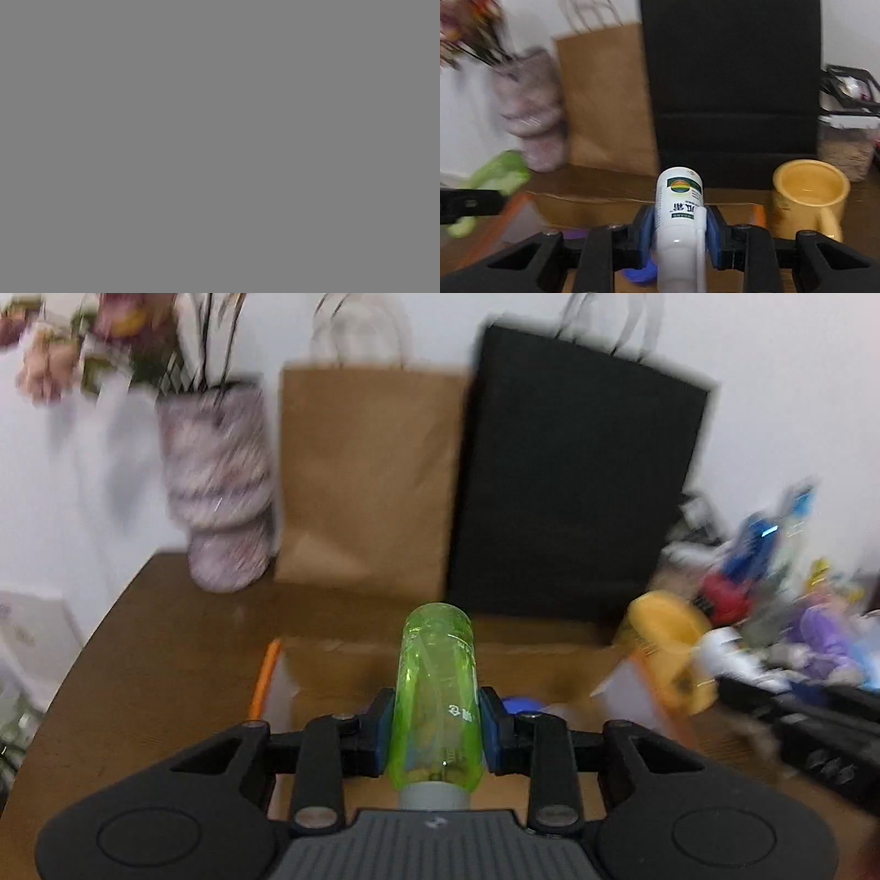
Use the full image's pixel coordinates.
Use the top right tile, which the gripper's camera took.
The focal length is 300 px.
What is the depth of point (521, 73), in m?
0.483
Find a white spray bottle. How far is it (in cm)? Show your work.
Location: (678, 226)
Edges: (655, 230), (705, 230)
Size in the image = 705 - 655 = 50 px
Real size ≈ 2.1 cm
Depth = focal length * real size / size in the image = 300 * 2.1 / 50 = 12.6 cm
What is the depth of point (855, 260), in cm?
7.0
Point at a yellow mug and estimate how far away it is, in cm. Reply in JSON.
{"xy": [811, 194], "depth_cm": 37.4}
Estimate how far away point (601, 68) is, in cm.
49.2
